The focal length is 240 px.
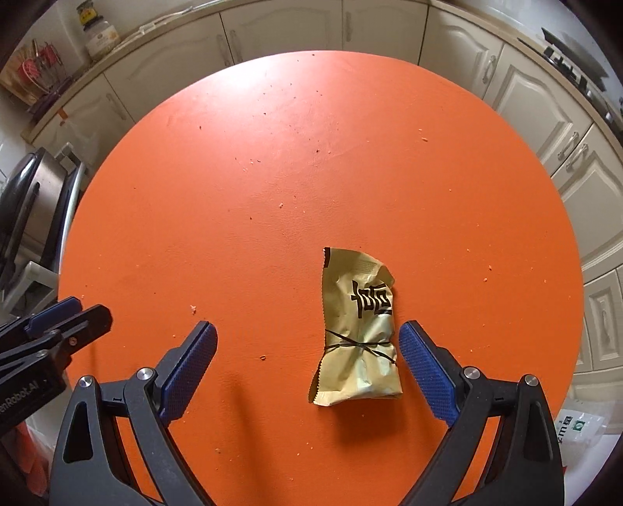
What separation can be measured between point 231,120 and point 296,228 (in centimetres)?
14.1

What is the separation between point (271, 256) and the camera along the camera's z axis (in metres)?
0.142

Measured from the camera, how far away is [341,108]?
0.617 feet

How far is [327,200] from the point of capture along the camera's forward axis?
0.500 feet

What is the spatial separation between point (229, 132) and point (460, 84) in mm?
1014

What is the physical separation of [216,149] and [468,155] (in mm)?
219

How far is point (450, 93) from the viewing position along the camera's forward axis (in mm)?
197

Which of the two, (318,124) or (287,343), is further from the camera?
(318,124)

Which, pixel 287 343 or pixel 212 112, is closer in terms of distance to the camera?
pixel 287 343

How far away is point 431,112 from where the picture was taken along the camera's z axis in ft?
0.598

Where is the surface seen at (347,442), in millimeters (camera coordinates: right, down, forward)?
(23, 101, 100)

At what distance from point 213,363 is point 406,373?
0.356 feet

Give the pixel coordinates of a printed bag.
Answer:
(580, 424)

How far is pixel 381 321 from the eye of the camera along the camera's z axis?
0.342 ft

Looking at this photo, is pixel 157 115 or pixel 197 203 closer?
pixel 197 203

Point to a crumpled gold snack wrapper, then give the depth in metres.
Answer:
(359, 331), 0.103 metres

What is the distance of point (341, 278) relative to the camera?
0.108 meters

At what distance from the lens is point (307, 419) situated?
107 millimetres

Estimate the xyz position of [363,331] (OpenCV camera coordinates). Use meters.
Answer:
(0.026, 0.034, 0.103)

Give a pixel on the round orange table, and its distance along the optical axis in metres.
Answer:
(272, 187), 0.161 metres
